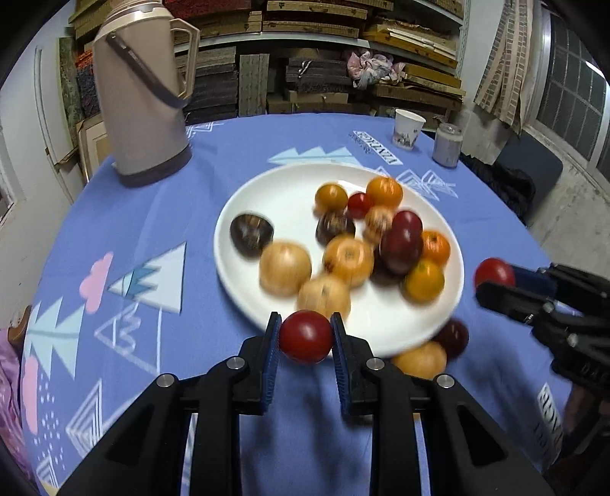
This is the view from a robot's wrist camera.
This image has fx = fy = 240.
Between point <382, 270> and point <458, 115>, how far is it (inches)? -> They're about 71.9 in apart.
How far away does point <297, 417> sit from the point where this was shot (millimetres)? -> 146 mm, roughly.
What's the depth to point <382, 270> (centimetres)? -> It's about 20.4 cm away.
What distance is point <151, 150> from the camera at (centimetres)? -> About 29.9 cm.
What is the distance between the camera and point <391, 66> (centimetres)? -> Depth: 97.6 cm.
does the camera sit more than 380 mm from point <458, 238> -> no
